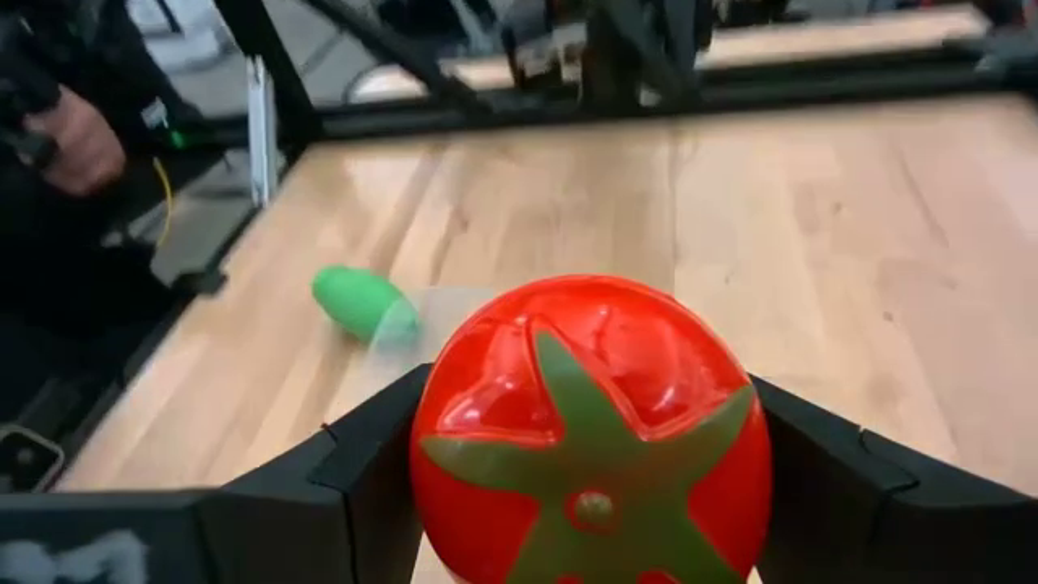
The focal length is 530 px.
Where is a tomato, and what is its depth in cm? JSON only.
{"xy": [592, 429], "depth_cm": 6.5}
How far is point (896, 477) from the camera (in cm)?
6.0
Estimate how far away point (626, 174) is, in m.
0.479
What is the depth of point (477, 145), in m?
0.559
